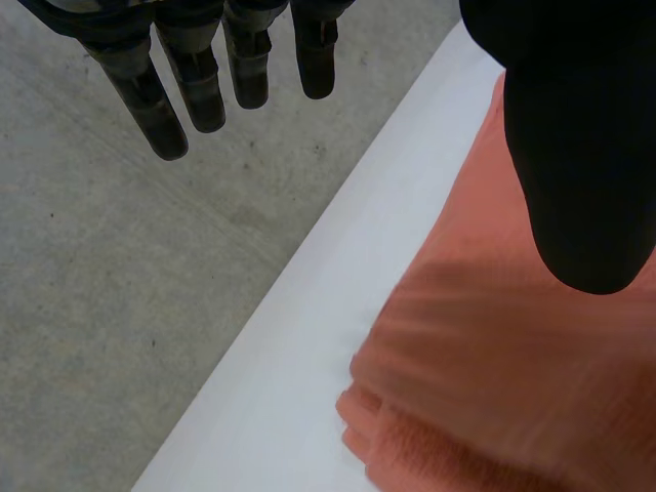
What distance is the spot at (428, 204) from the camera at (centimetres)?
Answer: 38.7
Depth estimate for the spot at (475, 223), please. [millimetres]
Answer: 300
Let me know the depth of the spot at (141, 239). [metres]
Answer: 0.600
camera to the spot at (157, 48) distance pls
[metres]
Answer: 0.614
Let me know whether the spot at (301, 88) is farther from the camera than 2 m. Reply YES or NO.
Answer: NO
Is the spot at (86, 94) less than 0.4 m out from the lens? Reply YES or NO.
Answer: NO
